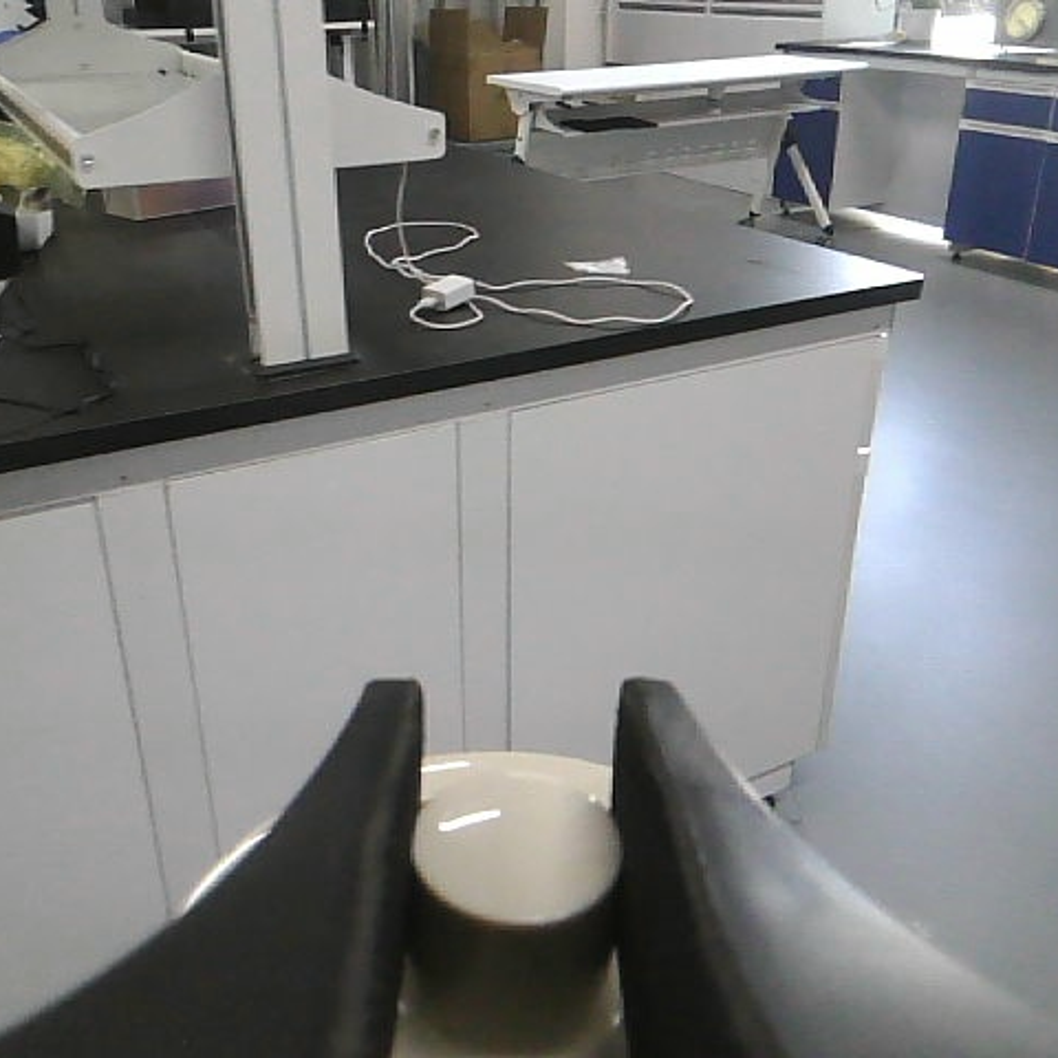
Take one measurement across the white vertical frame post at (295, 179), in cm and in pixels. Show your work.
Actual span ~ 8.3 cm
Edges: (240, 185), (334, 176)
Apparent span = sqrt((334 - 240)**2 + (185 - 176)**2) = 94 px
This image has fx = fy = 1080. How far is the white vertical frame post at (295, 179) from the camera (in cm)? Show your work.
Depth = focal length * actual span / apparent span = 1080 * 8.3 / 94 = 95.4 cm
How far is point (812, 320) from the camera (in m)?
1.225
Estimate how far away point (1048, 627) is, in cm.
199.8
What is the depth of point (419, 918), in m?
0.094
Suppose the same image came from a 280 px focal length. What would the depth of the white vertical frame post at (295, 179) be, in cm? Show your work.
Depth = focal length * actual span / apparent span = 280 * 8.3 / 94 = 24.7 cm
